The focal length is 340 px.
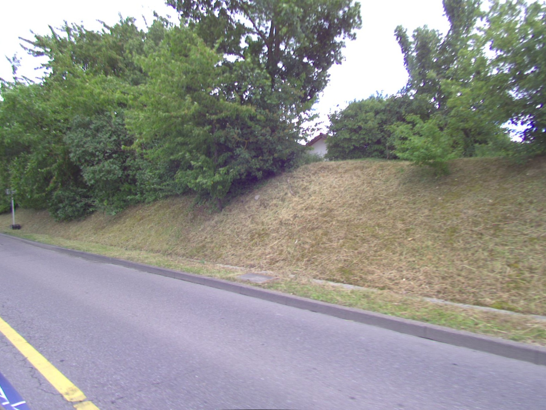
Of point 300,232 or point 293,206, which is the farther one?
point 293,206

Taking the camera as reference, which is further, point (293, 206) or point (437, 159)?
point (293, 206)

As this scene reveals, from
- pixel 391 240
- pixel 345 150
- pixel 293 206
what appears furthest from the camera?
pixel 345 150

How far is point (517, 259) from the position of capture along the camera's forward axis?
544 centimetres

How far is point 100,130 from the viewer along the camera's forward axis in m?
14.5

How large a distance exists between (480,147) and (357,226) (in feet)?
17.5

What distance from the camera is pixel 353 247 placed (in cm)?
709

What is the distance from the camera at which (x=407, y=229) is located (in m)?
6.97

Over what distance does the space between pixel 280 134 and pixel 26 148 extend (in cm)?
1385

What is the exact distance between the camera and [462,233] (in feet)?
20.9

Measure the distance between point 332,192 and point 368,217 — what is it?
1.65m

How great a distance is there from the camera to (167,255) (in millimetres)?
9765

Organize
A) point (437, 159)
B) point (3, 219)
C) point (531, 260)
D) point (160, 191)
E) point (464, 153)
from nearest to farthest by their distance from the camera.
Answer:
point (531, 260) → point (464, 153) → point (437, 159) → point (160, 191) → point (3, 219)

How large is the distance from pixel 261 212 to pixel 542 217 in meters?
6.21

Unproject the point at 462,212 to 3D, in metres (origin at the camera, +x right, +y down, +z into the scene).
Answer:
(3.72, 0.14, 6.84)

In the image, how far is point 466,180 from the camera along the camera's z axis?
7.68m

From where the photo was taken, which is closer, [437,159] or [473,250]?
[473,250]

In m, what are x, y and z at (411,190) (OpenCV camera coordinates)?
(3.27, -0.34, 8.16)

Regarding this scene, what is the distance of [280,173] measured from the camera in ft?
36.0

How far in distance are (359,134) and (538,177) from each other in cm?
503

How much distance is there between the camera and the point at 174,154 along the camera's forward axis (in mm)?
11316

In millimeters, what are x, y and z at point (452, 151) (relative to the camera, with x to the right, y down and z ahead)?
(4082, -1185, 7895)

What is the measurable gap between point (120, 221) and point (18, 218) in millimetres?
14269
